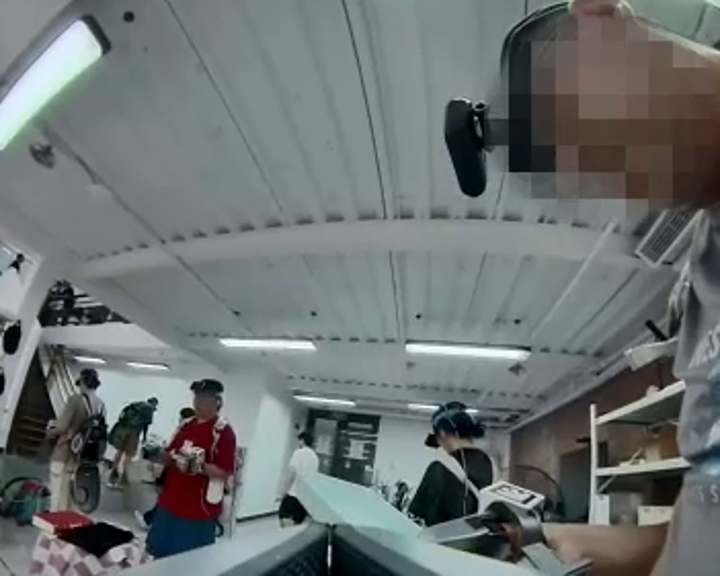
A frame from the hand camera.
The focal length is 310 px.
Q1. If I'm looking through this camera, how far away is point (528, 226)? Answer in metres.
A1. approx. 2.006 metres

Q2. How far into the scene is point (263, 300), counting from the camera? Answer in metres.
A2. approx. 3.389 metres

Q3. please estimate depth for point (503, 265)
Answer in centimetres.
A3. approx. 248.5 centimetres

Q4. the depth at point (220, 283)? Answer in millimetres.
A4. approx. 3171 millimetres

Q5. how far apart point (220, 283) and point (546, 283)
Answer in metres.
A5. approx. 3.132 metres

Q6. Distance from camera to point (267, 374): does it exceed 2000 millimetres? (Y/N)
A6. Y

